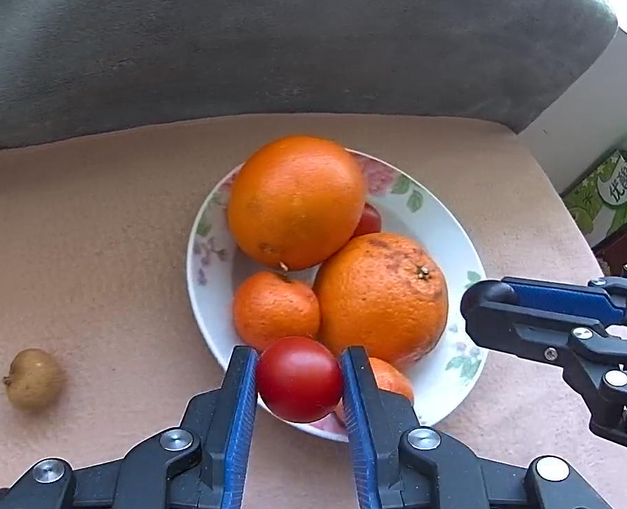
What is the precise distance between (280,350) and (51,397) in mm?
120

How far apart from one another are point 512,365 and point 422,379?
0.298 feet

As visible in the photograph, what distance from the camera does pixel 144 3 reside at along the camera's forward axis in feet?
0.51

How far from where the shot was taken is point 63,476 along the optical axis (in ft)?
0.20

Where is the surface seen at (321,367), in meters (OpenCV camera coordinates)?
(0.002, 0.030, 0.110)

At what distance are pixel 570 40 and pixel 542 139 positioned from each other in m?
0.22

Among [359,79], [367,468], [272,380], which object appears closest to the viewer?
[367,468]

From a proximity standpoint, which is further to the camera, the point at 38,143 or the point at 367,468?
the point at 38,143

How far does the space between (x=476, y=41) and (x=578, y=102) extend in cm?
28.2

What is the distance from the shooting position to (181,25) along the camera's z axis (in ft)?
0.58

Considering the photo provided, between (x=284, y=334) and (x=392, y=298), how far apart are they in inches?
1.98

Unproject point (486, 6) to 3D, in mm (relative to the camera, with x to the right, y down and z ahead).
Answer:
(122, -171, 243)

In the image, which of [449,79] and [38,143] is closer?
[38,143]

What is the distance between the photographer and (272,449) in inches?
7.50

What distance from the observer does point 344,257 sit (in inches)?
7.92

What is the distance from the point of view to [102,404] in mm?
173

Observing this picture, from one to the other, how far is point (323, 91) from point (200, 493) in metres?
0.26

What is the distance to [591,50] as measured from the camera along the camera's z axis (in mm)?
313

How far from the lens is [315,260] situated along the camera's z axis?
0.654 ft

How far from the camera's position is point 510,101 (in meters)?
0.37

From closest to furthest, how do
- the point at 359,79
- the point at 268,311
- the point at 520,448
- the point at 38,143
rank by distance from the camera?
the point at 268,311 < the point at 38,143 < the point at 520,448 < the point at 359,79

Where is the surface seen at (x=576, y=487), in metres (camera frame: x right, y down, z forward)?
(0.048, 0.042, 0.058)

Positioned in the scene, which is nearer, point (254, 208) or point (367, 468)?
point (367, 468)
